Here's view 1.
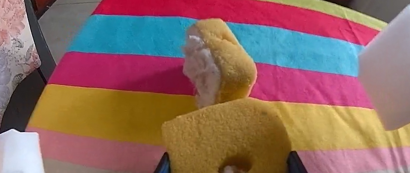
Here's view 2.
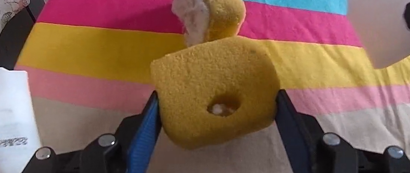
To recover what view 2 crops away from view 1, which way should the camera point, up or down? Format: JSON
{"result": "up"}
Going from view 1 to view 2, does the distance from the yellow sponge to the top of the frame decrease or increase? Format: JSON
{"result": "decrease"}
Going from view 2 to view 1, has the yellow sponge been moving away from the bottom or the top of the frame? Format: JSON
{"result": "the top"}
